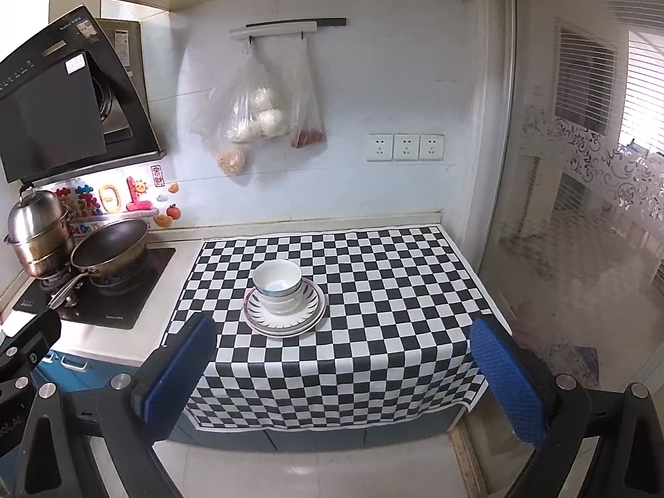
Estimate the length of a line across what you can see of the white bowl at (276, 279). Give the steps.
True size: about 10.7 cm
Opposite edges: (254, 284), (301, 273)
Apparent size = sqrt((301 - 254)^2 + (284 - 273)^2) = 48 px
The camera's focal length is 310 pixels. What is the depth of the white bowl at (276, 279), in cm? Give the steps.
Distance = focal length * true size / apparent size = 310 * 10.7 / 48 = 69.1 cm
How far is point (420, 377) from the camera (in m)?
0.61
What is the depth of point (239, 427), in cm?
67.0
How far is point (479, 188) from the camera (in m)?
0.83
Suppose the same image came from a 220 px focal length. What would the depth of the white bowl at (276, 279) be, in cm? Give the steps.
Distance = focal length * true size / apparent size = 220 * 10.7 / 48 = 49.0 cm
